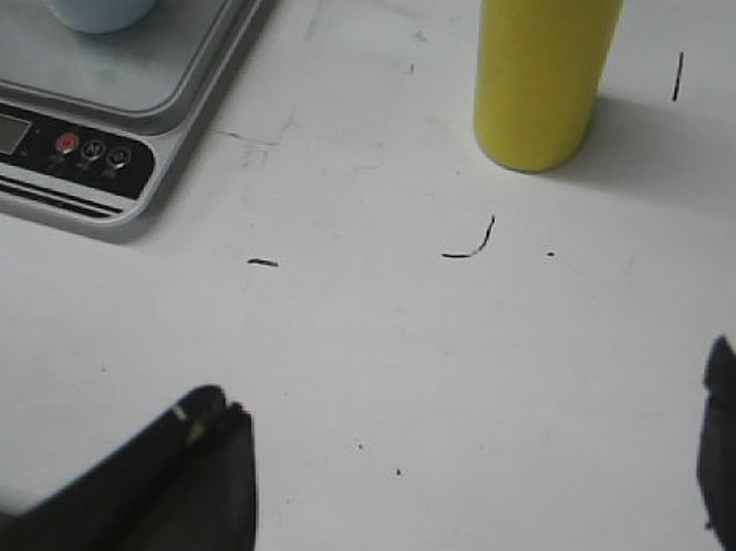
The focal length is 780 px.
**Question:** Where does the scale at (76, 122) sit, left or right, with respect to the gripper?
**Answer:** Left for the scale at (76, 122).

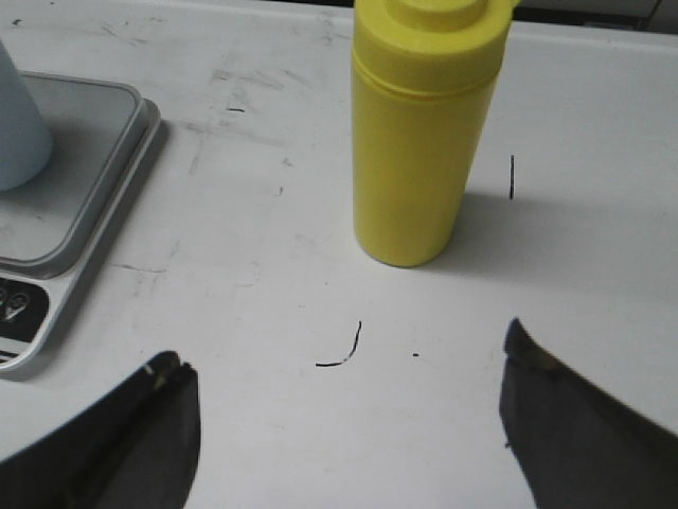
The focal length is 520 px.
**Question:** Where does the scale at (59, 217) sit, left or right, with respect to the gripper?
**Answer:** Left for the scale at (59, 217).

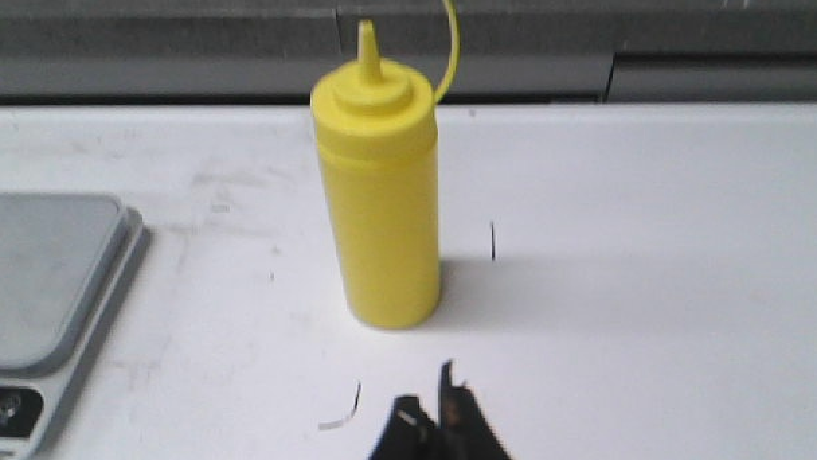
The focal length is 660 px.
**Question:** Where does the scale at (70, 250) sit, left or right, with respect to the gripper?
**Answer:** Left for the scale at (70, 250).

